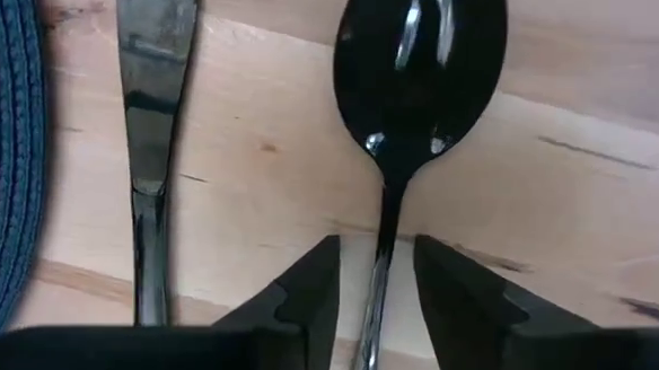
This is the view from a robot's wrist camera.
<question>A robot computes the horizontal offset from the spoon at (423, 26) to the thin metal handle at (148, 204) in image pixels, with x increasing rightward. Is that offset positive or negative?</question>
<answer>negative</answer>
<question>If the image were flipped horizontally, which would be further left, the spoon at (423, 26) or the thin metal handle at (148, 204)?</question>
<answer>the spoon</answer>
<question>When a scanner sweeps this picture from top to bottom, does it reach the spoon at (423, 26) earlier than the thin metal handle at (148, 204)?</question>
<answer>yes</answer>
